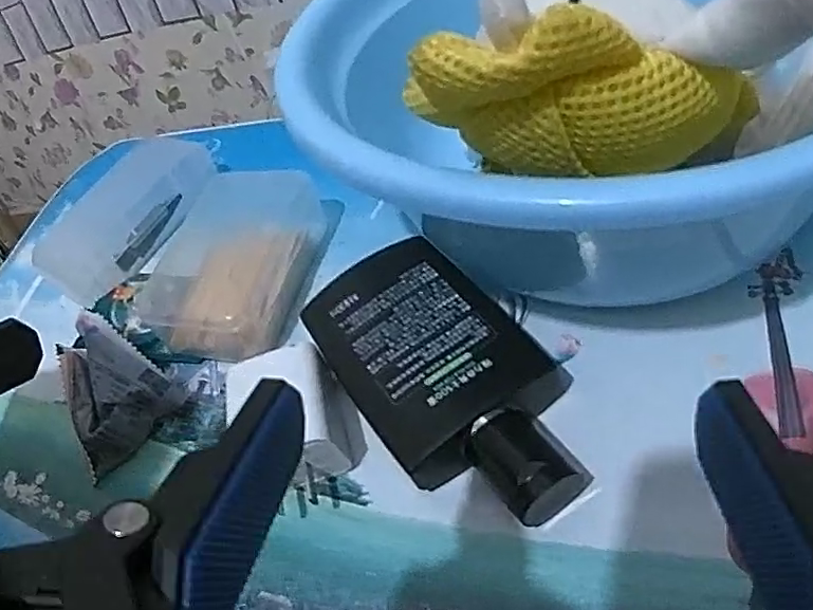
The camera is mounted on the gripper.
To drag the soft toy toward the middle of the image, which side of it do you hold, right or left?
left

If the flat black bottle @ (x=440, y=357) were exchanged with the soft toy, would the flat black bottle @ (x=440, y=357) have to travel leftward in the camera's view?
no

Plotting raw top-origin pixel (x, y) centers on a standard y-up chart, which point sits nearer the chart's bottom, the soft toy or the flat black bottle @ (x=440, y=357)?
the soft toy

